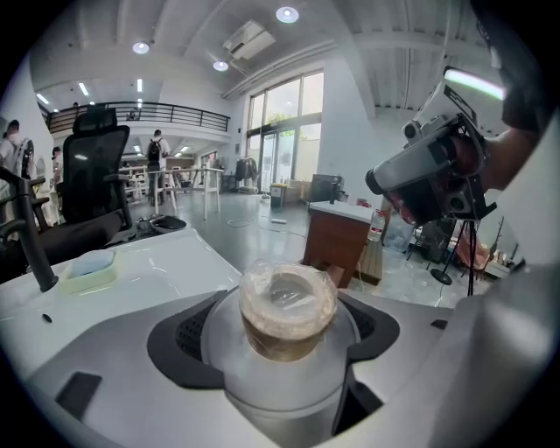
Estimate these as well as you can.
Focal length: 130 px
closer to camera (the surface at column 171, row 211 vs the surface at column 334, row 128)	surface at column 171, row 211
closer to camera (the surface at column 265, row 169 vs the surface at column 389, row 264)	surface at column 389, row 264
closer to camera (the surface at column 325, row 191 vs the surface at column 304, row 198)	surface at column 325, row 191
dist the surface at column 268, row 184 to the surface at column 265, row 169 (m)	0.58
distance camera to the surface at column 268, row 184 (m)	4.79
